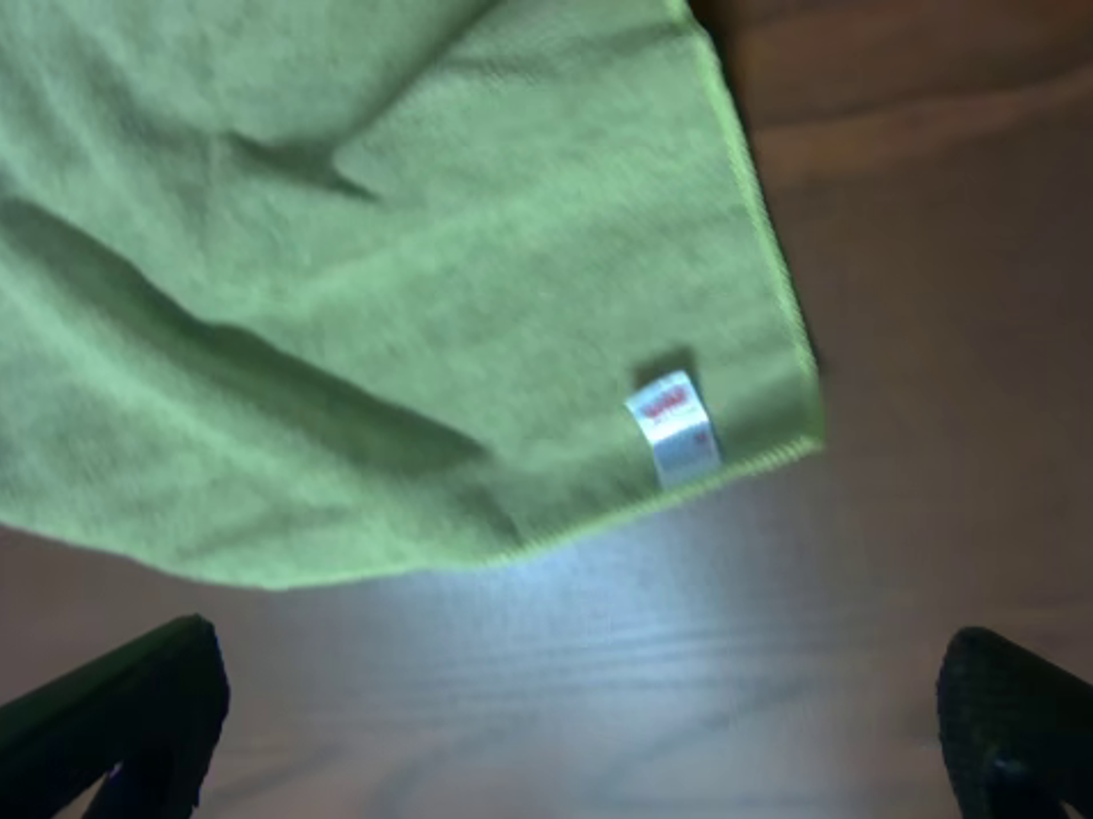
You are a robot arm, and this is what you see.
- Does a 4 centimetres opening suffice to grasp the little white tag at column 668, row 412 across its width? Reply YES or NO.
- YES
- Tell me the actual length of the little white tag at column 668, row 412. [cm] No need to be exact. Spell it out.
- three centimetres
- How distant is the cloth at column 293, row 250 from the little white tag at column 668, row 412 in cm? No need to be exact. Spell it out.
- thirteen centimetres
- Tell me the distance from the camera to the cloth at column 293, row 250. [cm] No need to be exact. Spell it out.
- twenty-three centimetres
